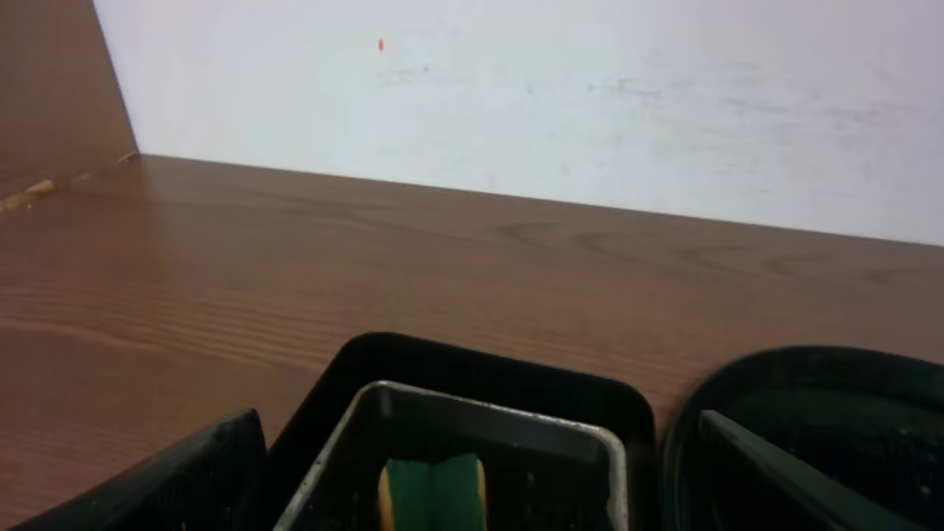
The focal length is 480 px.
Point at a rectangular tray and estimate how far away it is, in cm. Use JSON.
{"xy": [552, 457], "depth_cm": 28.4}
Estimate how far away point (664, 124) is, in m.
0.553
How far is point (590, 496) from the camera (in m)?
0.264
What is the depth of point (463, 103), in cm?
57.2
